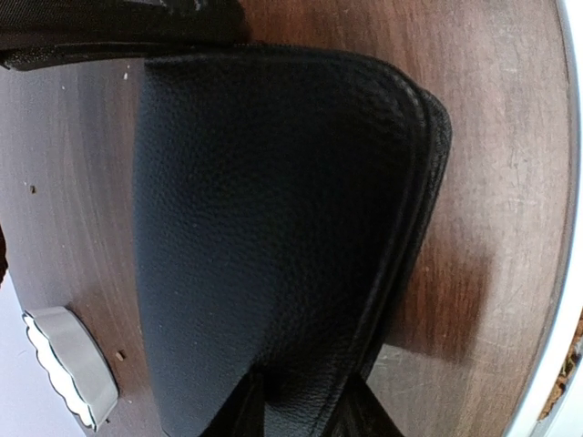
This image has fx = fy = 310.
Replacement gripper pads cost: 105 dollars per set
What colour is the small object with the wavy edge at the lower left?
White
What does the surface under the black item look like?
Brown wood-grain with a pale rim
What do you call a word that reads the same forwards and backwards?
A word that reads the same in both directions is called a palindrome.
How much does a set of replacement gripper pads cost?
105 dollars
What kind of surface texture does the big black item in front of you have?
Pebbled, leather-like grain
What is the true 3D distance from the flat black grained case near (273, 228) to the surface at (209, 116)? [cm]
About 3.8 cm
